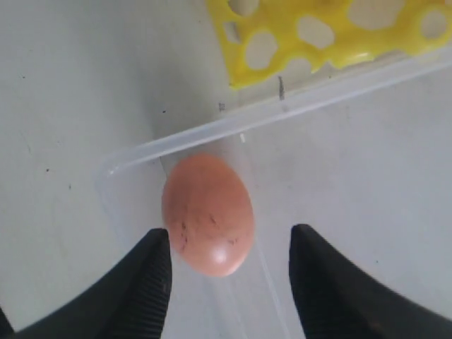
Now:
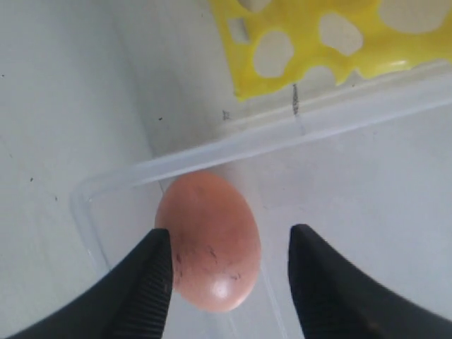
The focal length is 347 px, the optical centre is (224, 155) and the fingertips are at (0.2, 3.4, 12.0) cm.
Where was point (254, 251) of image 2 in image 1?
[248, 218]
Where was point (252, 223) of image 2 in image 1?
[245, 194]
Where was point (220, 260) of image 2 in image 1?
[219, 226]
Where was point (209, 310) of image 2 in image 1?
[210, 274]
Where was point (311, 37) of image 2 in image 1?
[291, 34]
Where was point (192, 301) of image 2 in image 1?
[195, 266]
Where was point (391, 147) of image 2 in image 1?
[361, 126]
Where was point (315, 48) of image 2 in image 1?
[294, 43]
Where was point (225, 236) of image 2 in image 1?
[223, 205]
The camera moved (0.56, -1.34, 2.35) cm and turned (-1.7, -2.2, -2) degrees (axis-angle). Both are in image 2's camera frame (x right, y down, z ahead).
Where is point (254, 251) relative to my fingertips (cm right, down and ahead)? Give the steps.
Same point in image 1: (248, 218)
Lens distortion: small
Without the rotation = (248, 218) rotated by (1.7, 2.2, 2) degrees = (259, 209)
Disparity in y = 209 - 251 = -42 px
Pixels from centre = 209 - 155 = 54 px
Depth = (focal length * move down - pixels from centre * move ahead) / disparity = (347 * (-1.34) - 54 * 2.35) / (-42) = (-464.98 - 126.9) / (-42) = -591.88 / (-42) = 14.1 cm
Right of the camera = (x - centre x) * depth / focal length = (254 - 224) * 14.1 / 347 = 1.2 cm
Down from the camera = (y - centre y) * depth / focal length = (251 - 155) * 14.1 / 347 = 3.9 cm
From the fingertips = (right, down, depth) - fingertips = (1.2, 3.9, 14.1) - (0.2, 3.4, 12.0) = (1.0, 0.5, 2.1) cm
If I closed now, would that point be between the fingertips? no
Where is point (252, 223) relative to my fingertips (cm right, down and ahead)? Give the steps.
Same point in image 1: (245, 194)
Lens distortion: small
Without the rotation = (245, 194) rotated by (1.7, 2.2, 2) degrees = (257, 185)
Disparity in y = 185 - 223 = -38 px
Pixels from centre = 185 - 155 = 30 px
Depth = (focal length * move down - pixels from centre * move ahead) / disparity = (347 * (-1.34) - 30 * 2.35) / (-38) = (-464.98 - 70.5) / (-38) = -535.48 / (-38) = 14.1 cm
Right of the camera = (x - centre x) * depth / focal length = (252 - 224) * 14.1 / 347 = 1.1 cm
Down from the camera = (y - centre y) * depth / focal length = (223 - 155) * 14.1 / 347 = 2.8 cm
From the fingertips = (right, down, depth) - fingertips = (1.1, 2.8, 14.1) - (0.2, 3.4, 12.0) = (0.9, -0.6, 2.1) cm
If I closed now, would that point be between the fingertips? no
